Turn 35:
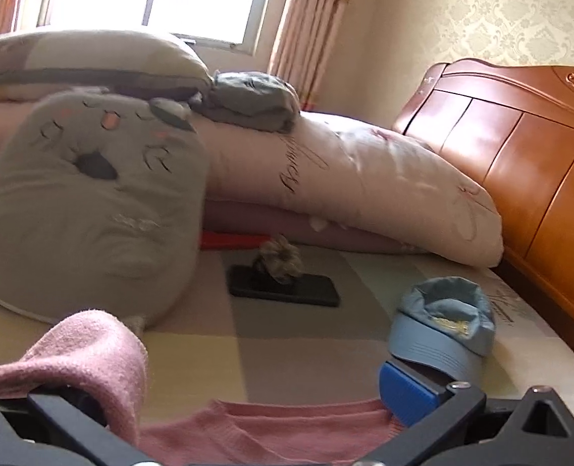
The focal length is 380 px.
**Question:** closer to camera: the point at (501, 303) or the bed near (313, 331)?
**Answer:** The bed near (313, 331)

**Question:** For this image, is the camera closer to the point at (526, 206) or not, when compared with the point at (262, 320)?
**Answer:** No

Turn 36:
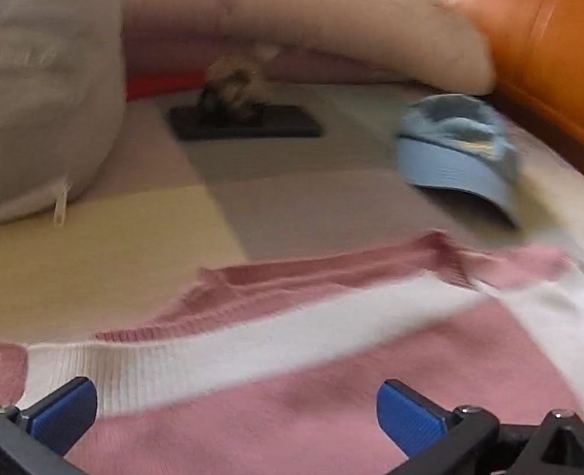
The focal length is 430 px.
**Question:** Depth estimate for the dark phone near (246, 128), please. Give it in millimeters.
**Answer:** 432 millimeters

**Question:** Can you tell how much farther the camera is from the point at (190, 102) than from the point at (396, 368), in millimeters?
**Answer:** 272 millimeters

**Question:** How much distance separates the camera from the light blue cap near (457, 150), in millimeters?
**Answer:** 448 millimeters

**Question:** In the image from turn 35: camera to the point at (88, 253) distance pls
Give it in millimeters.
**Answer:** 366 millimeters

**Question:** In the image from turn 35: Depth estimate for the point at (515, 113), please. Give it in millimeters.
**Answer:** 1000 millimeters

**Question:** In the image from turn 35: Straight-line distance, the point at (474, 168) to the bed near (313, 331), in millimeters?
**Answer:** 911 millimeters

